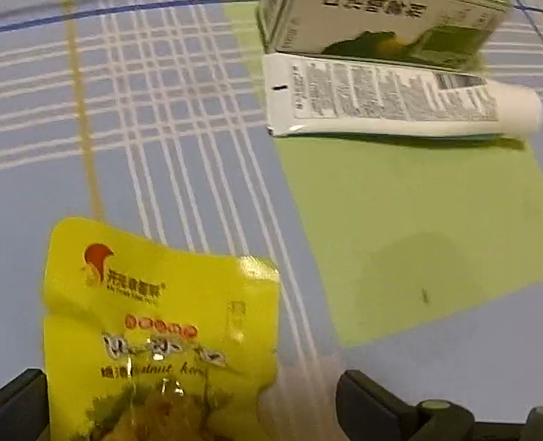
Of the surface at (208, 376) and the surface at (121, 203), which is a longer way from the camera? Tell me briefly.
It would be the surface at (121, 203).
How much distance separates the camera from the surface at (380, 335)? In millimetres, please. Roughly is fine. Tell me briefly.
Somewhere near 196 mm.
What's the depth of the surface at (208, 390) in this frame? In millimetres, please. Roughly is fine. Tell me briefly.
Roughly 135 mm.
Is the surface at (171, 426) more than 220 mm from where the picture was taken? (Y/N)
N
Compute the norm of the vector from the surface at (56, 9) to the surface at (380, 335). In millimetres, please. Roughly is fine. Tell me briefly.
Approximately 202 mm.
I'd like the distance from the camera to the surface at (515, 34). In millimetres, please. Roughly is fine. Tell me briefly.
305 mm or so.
